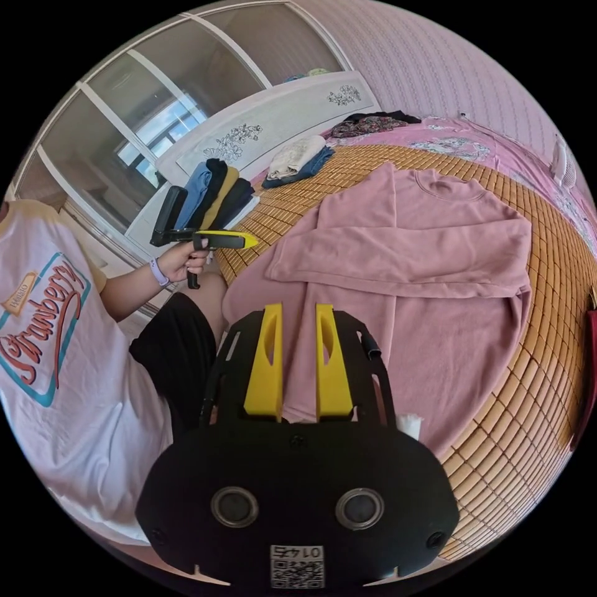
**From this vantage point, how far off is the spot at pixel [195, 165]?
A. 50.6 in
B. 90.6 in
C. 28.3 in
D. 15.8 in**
C.

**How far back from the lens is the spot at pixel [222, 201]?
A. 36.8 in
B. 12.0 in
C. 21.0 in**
C.

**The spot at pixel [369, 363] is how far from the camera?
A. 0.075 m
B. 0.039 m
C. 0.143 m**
A.

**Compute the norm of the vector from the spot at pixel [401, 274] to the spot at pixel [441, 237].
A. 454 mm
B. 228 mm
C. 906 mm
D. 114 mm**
D.

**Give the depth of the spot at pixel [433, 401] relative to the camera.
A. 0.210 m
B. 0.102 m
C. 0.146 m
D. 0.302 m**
C.

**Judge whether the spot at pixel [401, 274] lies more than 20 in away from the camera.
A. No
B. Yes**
A.

